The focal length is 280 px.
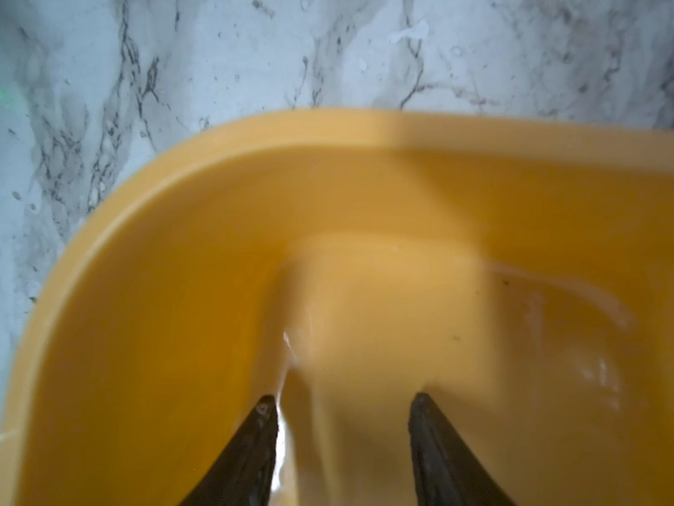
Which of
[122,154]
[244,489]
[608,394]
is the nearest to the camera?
[244,489]

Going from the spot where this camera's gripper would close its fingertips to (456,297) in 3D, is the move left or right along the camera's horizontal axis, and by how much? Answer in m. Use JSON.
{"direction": "right", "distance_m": 0.042}

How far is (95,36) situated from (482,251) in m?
0.18

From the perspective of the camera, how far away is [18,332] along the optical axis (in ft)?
0.40

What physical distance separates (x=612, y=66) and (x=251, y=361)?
0.16 m

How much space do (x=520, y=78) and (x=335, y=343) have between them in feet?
0.37

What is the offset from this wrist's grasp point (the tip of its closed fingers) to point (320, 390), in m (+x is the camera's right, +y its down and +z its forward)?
(-0.006, -0.003, 0.009)

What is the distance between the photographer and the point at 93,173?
0.12 m

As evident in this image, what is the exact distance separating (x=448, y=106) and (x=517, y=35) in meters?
0.03

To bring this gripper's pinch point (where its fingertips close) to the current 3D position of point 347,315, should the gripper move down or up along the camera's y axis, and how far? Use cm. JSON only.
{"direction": "up", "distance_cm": 2.9}

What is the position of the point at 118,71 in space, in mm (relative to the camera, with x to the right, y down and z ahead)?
(-94, -72, 121)

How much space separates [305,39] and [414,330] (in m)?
0.11

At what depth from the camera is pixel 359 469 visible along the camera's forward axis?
0.10 metres

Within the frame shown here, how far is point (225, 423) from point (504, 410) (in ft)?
0.32

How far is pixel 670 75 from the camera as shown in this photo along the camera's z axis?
98mm

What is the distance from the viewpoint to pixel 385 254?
103 mm

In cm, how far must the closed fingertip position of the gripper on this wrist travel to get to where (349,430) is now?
1.3

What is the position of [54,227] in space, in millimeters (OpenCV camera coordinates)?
(-122, -10, 121)

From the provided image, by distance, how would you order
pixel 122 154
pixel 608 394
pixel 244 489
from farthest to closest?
pixel 122 154
pixel 608 394
pixel 244 489

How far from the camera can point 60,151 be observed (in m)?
0.12

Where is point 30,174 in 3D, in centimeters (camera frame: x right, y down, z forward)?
(-13.4, -3.2, 12.3)

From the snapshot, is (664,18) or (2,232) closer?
(664,18)

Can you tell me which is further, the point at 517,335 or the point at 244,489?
the point at 517,335

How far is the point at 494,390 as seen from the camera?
0.10m

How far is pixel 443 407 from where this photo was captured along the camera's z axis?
10.0cm

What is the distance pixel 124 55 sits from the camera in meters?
0.12
